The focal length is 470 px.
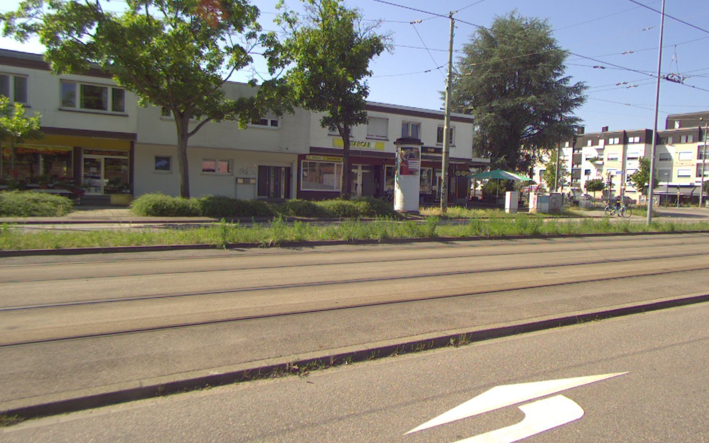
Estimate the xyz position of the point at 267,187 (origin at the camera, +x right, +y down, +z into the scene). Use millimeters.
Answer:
(-5789, -2182, 31527)

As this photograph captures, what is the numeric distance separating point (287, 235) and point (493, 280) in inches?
210

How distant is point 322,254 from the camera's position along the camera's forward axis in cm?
1008

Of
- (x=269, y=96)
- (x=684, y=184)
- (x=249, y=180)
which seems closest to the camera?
(x=269, y=96)

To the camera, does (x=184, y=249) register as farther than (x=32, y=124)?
No

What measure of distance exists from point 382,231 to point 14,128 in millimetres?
17545

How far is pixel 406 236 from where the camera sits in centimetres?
1311

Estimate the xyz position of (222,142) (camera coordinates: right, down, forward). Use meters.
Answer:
(-7.68, -4.42, 27.47)

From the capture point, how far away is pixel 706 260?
37.5 feet

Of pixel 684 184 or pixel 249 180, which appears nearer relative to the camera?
pixel 249 180

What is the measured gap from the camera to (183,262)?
28.5ft

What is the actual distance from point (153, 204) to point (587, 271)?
15968mm

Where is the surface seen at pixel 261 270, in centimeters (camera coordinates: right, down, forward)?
(-158, 79, 805)

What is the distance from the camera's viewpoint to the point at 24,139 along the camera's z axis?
24.5m

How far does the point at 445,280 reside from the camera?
7885 millimetres

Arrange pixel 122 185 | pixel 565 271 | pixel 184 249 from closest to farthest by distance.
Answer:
pixel 565 271, pixel 184 249, pixel 122 185

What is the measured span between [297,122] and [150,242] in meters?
20.8

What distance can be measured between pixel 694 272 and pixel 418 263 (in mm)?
5709

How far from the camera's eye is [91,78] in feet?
79.0

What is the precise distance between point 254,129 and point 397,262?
69.3ft

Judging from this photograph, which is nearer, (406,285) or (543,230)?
(406,285)

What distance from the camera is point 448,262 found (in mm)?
9640

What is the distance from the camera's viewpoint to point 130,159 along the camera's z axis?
27.0 meters
